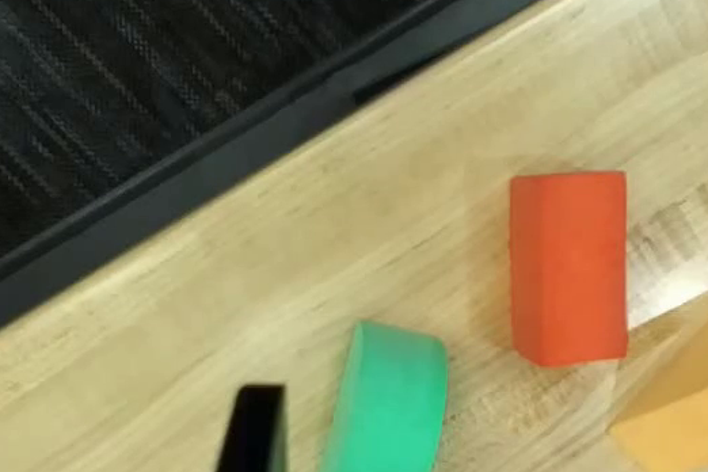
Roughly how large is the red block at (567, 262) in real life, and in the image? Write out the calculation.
True size ~ 7.4 cm
Endpoints: (567, 174), (569, 364)
Size in pixels = sqrt((569 - 567)**2 + (364 - 174)**2) = 190 px
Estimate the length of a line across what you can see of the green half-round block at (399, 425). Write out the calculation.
True size ~ 4.1 cm
Endpoints: (336, 410), (440, 435)
Size in pixels = sqrt((440 - 336)**2 + (435 - 410)**2) = 107 px
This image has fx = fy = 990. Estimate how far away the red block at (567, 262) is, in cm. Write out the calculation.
Distance from the camera = focal length * true size / size in pixels = 990 * 7.4 / 190 = 38.6 cm
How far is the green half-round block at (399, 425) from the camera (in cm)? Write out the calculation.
Distance from the camera = focal length * true size / size in pixels = 990 * 4.1 / 107 = 37.9 cm
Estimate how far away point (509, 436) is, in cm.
43.6
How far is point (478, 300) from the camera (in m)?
0.423
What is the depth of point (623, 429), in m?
0.438
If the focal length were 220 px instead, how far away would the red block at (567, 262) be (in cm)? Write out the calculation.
Distance from the camera = focal length * true size / size in pixels = 220 * 7.4 / 190 = 8.6 cm
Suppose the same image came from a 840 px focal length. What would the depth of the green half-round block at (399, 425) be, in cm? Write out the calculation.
Distance from the camera = focal length * true size / size in pixels = 840 * 4.1 / 107 = 32.2 cm
